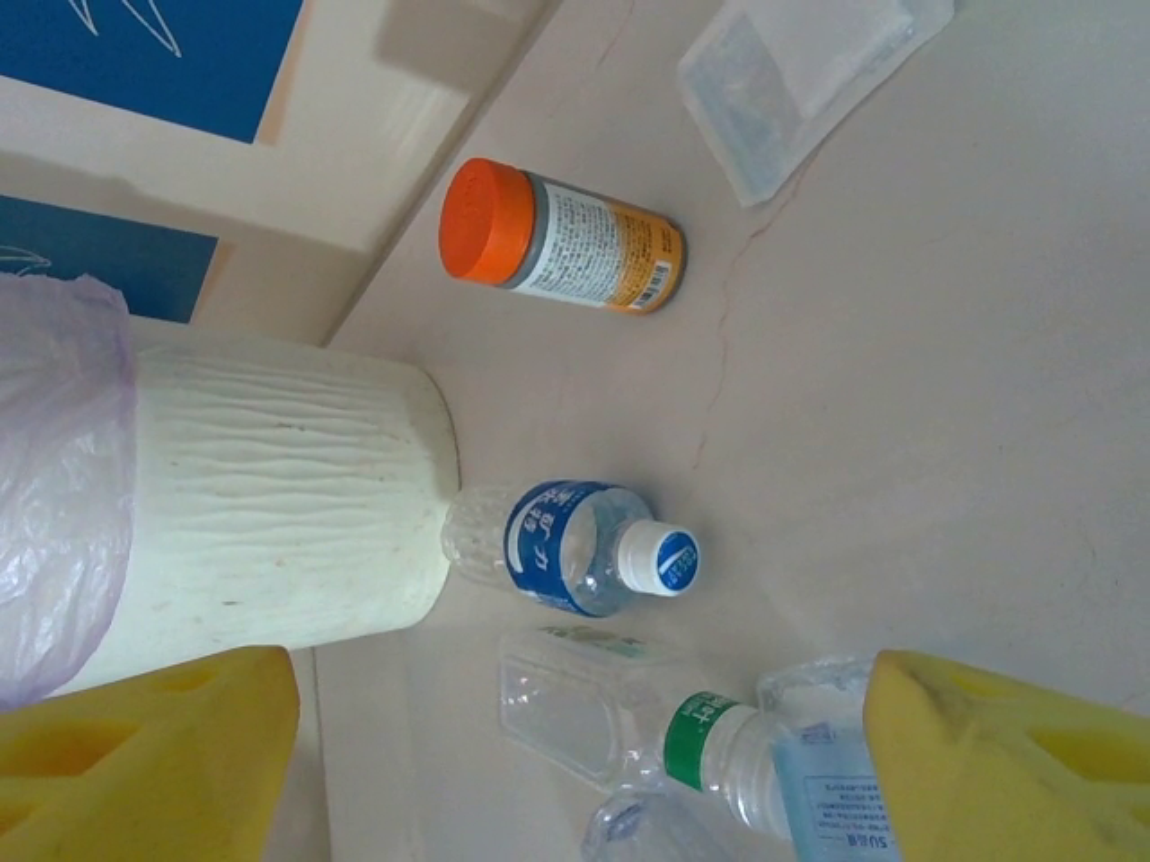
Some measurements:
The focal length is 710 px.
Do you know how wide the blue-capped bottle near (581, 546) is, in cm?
about 6 centimeters
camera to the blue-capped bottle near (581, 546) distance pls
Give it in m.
about 0.32 meters
